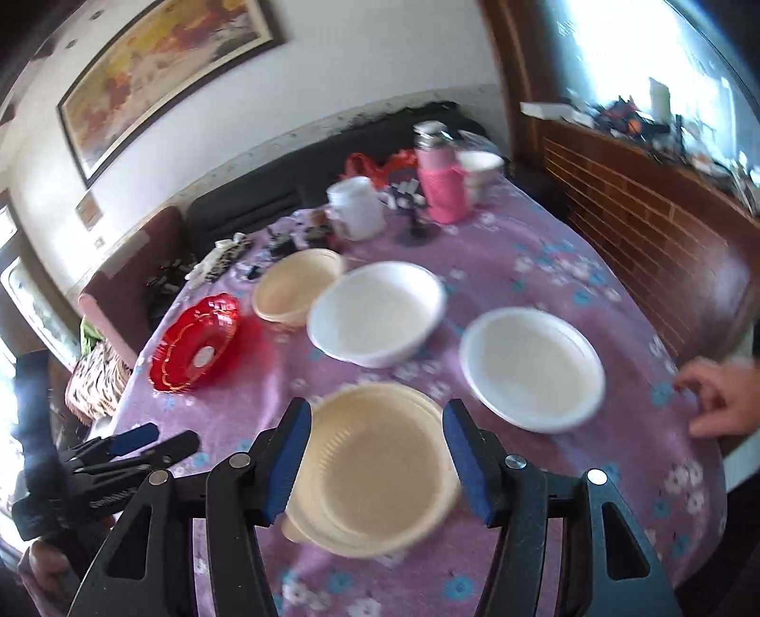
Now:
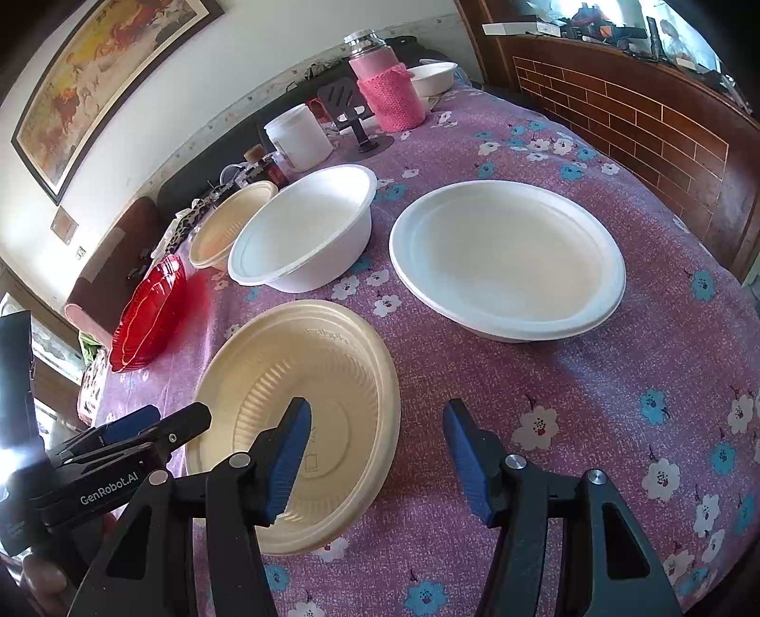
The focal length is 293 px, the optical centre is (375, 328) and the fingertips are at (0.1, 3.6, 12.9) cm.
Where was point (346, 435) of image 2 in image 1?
[408, 482]
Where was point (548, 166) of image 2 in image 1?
[567, 289]
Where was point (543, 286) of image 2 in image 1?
[549, 391]
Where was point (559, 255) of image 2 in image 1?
[563, 370]
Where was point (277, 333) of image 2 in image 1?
[361, 402]
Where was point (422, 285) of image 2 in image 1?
[474, 381]
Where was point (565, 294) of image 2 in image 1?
[562, 398]
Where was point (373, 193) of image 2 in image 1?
[441, 303]
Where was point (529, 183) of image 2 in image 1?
[551, 310]
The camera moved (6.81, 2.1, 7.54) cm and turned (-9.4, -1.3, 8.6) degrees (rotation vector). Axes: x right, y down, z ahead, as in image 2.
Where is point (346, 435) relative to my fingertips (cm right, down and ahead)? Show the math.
Same point in image 1: (408, 482)
Lens distortion: too large to triangulate
Estimated depth ≈ 16.6 cm
Right of the camera ≈ -1.8 cm
Down from the camera ≈ 6.4 cm
Offset = (right, down, depth) - fingertips = (-1.8, 6.4, 16.6) - (0.1, 3.6, 12.9) = (-1.9, 2.8, 3.7) cm
Between the fingers? no
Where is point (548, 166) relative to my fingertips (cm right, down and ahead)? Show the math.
Same point in image 1: (567, 289)
Lens distortion: too large to triangulate
Estimated depth ≈ 20.2 cm
Right of the camera ≈ 15.9 cm
Down from the camera ≈ -14.8 cm
Offset = (right, down, depth) - fingertips = (15.9, -14.8, 20.2) - (0.1, 3.6, 12.9) = (15.8, -18.4, 7.3) cm
Between the fingers? no
